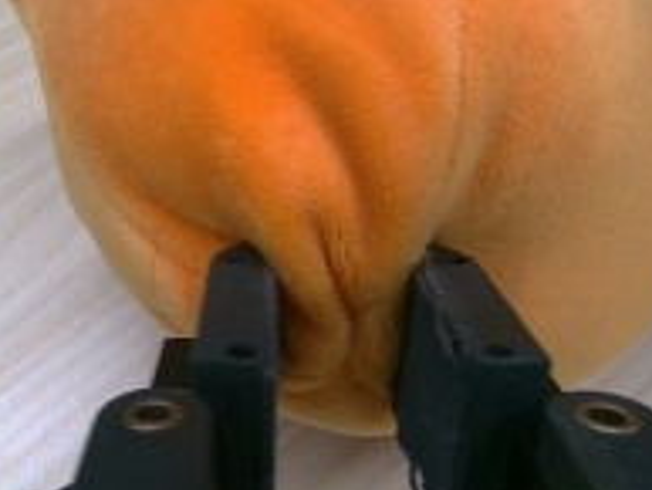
> Tell me how far into the scene pixel column 319, row 150 sits, measured from the camera.
Options: 18 cm | 37 cm | 9 cm | 5 cm
9 cm
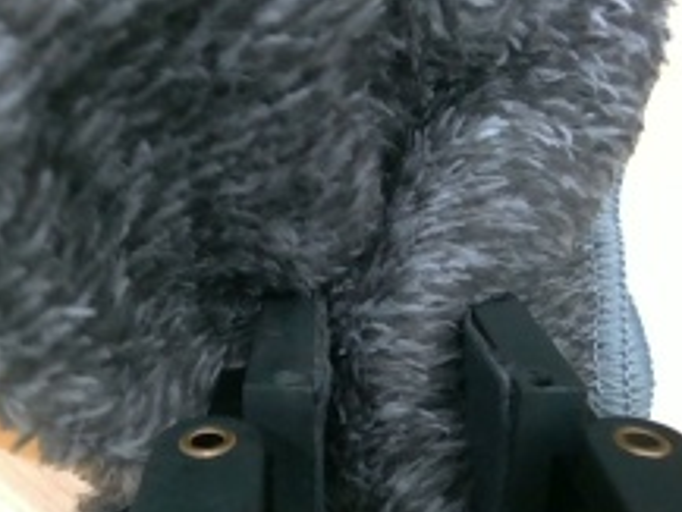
> Tell me how far into the scene pixel column 570, row 447 sits, measured from the camera.
Options: 16 cm | 7 cm
7 cm
